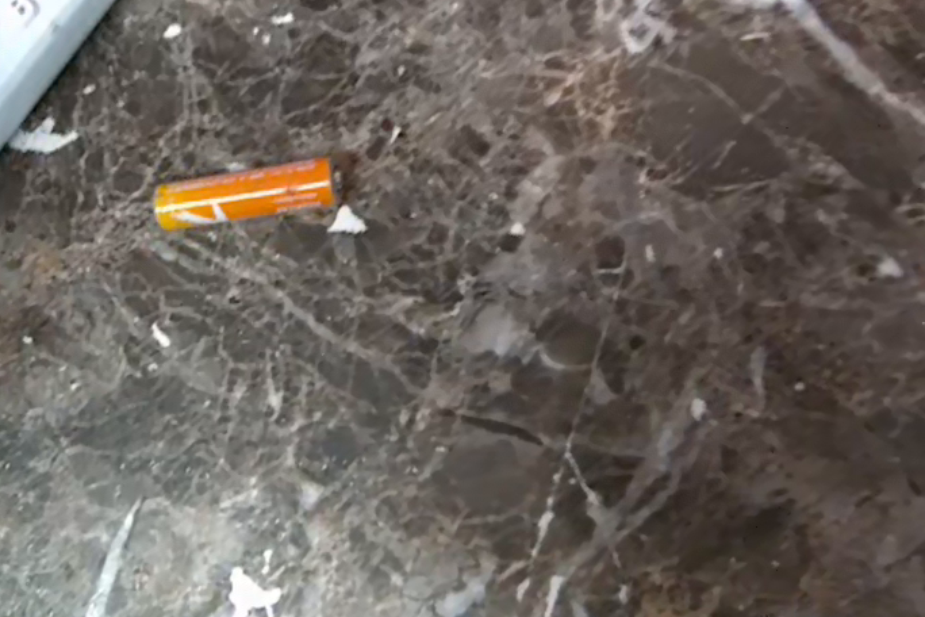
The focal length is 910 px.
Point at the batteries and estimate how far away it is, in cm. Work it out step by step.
Position in the image: (245, 198)
Opposite edges: (153, 207), (338, 181)
Span in pixels = sqrt((338 - 153)**2 + (207 - 181)**2) = 187 px
Real span ~ 4.4 cm
Depth = focal length * real span / span in pixels = 910 * 4.4 / 187 = 21.4 cm
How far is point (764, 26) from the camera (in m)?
0.19
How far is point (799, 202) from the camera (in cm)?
18.5
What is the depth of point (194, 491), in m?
0.20
